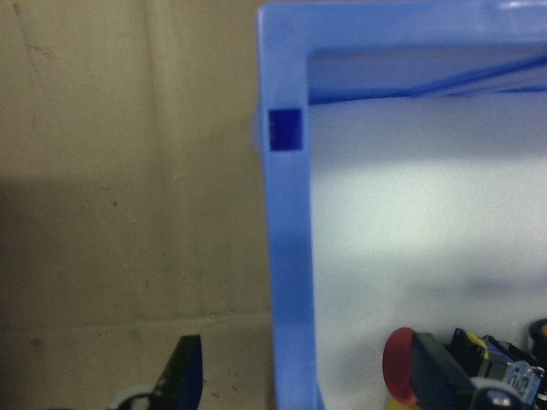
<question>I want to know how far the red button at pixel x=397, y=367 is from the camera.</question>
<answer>8.5 inches.</answer>
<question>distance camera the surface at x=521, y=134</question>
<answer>8.8 inches.</answer>
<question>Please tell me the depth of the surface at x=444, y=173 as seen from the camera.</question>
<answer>8.9 inches.</answer>
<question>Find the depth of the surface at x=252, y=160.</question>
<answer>8.9 inches.</answer>
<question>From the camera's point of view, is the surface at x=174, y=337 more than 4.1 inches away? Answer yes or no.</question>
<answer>Yes.</answer>
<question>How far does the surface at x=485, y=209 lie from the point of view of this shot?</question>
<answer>9.1 inches.</answer>
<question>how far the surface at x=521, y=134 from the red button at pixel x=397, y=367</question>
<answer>5.9 inches.</answer>
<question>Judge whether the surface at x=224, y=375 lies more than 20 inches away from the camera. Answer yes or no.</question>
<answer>No.</answer>
